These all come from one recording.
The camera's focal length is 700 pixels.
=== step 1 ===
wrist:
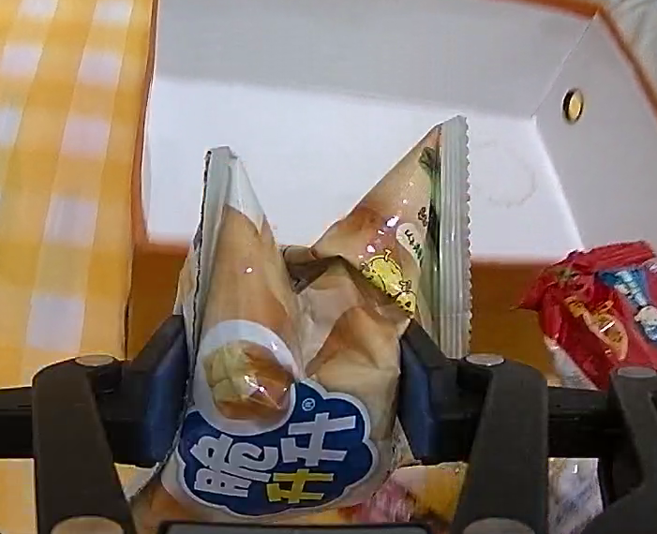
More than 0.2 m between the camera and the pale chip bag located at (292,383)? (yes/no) No.
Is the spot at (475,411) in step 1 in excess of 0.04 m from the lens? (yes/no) Yes.
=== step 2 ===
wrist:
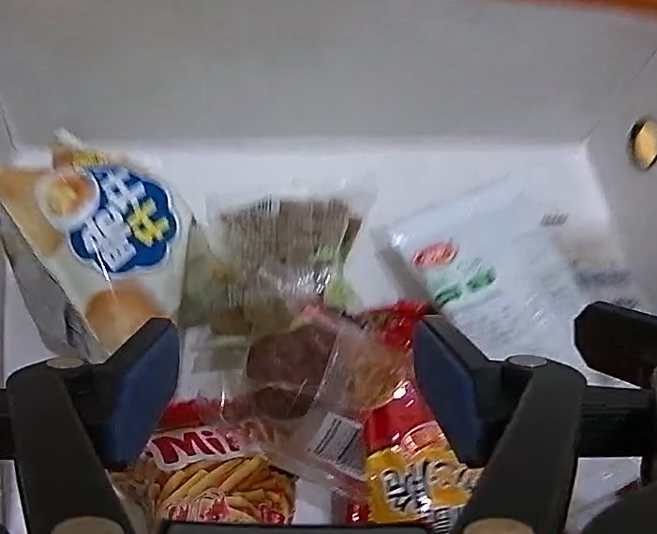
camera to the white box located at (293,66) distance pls Approx. 0.260 m.
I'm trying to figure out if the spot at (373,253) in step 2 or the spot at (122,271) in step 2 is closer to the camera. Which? The spot at (122,271) in step 2.
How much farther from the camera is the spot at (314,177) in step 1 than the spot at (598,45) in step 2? 0.146 m.
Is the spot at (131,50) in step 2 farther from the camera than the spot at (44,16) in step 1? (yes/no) No.
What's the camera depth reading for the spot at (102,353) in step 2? Approx. 0.196 m.
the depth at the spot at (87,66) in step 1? Approx. 0.418 m.
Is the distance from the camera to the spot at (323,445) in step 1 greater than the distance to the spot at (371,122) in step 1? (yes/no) No.
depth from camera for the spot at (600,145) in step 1 Approx. 0.427 m.
